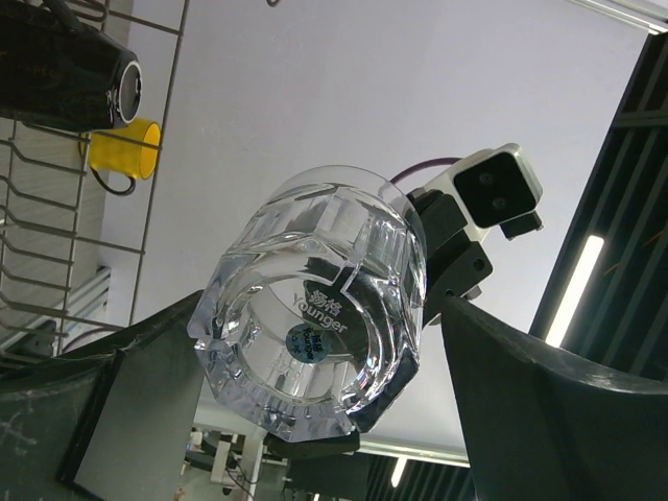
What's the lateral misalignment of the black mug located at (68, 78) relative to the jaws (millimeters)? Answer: Left 179 mm
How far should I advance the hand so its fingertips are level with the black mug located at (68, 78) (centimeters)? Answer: 18.1 cm
